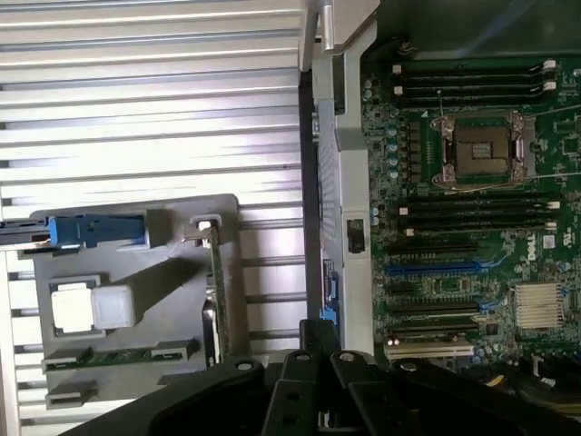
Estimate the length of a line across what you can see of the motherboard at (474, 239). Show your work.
True span ≈ 30.3 cm
Endpoints: (470, 60), (478, 364)
Span in pixels = √((478 − 470)² + (364 − 60)²) = 304 px
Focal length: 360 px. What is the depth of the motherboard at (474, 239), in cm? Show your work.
Distance = focal length × true span / span in pixels = 360 × 30.3 / 304 = 35.9 cm
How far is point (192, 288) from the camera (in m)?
0.372
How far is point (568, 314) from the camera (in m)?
0.359
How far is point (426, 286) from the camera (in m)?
0.359
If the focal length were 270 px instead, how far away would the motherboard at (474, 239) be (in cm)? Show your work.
Distance = focal length × true span / span in pixels = 270 × 30.3 / 304 = 26.9 cm
